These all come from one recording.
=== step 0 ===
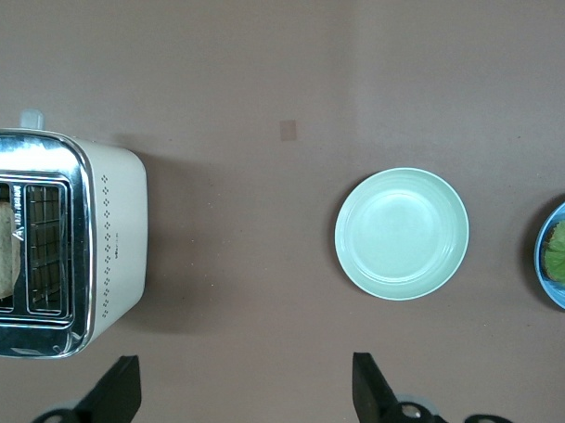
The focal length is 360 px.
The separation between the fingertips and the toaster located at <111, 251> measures 312 millimeters.
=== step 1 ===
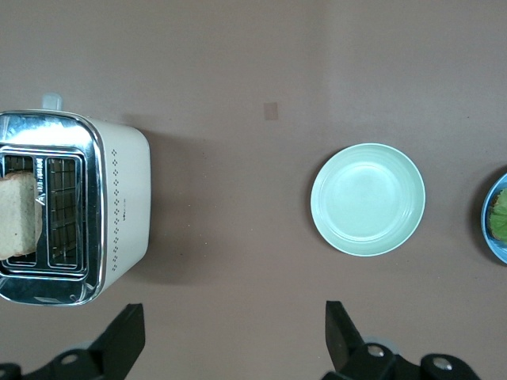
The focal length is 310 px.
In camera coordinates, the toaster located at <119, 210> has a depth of 416 millimeters.
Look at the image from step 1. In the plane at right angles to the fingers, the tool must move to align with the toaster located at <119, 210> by 176 millimeters to the left and 16 millimeters up.
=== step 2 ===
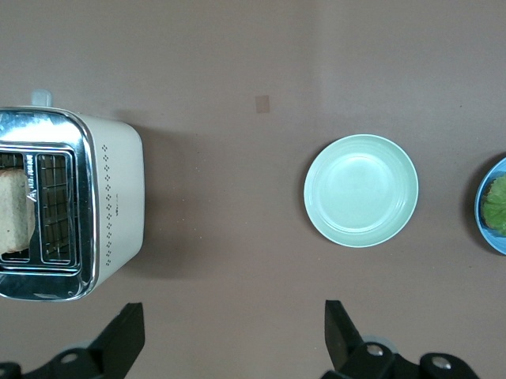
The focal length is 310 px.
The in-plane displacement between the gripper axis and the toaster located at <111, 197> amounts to 187 millimeters to the left and 33 millimeters up.
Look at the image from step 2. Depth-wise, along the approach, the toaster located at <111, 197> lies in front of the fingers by 255 millimeters.
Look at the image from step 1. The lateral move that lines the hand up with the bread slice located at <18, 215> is 282 millimeters to the left.
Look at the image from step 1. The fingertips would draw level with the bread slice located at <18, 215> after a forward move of 211 millimeters.
